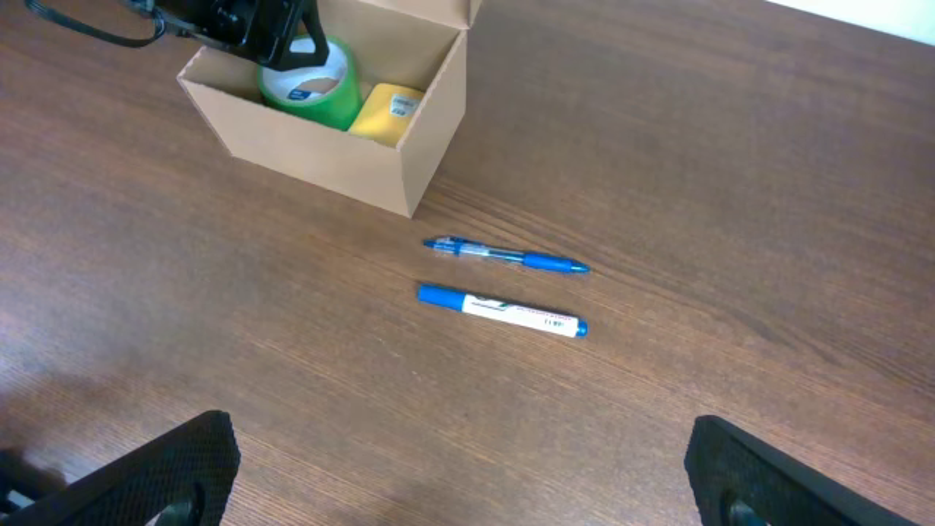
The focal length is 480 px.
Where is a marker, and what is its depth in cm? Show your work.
Position in the image: (566, 326)
Edges: (418, 291), (587, 330)
Apparent span = √((587 − 418)² + (330 − 291)²) = 173 px
Real span ≈ 14.0 cm
Distance = focal length × real span / apparent span = 480 × 14.0 / 173 = 38.8 cm
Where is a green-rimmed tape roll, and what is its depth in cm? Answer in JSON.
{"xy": [287, 86], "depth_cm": 43.7}
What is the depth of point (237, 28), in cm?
30.6
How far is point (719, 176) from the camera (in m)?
0.454
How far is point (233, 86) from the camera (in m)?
0.419
